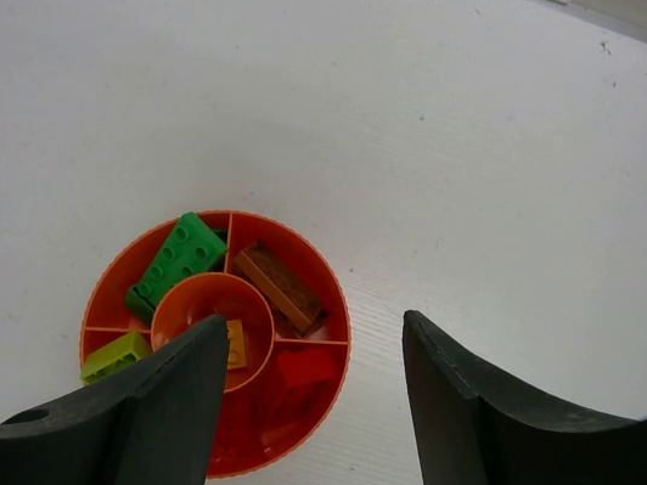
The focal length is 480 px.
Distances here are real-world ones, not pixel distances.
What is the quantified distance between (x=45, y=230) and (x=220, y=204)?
133 millimetres

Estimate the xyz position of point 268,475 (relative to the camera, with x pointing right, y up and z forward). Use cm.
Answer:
(-3.9, -16.5, 33.3)

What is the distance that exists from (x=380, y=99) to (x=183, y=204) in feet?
0.636

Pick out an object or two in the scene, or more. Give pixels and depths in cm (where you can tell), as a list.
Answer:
- orange-yellow brick (237,343)
- lime brick (117,355): 24.7 cm
- bowl (105,313): 27.9 cm
- red brick (299,367): 26.6 cm
- brown brick (281,288): 30.6 cm
- green brick (178,263): 27.9 cm

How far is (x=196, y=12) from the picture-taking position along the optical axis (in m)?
0.437

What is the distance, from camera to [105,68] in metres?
0.412

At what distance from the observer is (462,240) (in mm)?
399

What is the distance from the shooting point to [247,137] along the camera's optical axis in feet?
1.333

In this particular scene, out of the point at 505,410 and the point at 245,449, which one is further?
the point at 245,449

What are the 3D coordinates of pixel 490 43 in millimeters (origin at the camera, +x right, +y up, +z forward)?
(160, 190, 460)

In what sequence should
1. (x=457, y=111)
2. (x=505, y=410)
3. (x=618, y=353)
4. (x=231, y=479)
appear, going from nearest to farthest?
(x=505, y=410) → (x=231, y=479) → (x=618, y=353) → (x=457, y=111)

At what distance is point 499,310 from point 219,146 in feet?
0.870

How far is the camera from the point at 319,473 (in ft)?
1.105

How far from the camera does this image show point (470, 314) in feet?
1.250

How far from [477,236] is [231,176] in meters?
0.209

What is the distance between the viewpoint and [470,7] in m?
0.470

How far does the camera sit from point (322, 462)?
339 millimetres

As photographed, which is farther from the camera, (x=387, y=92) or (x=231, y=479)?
(x=387, y=92)
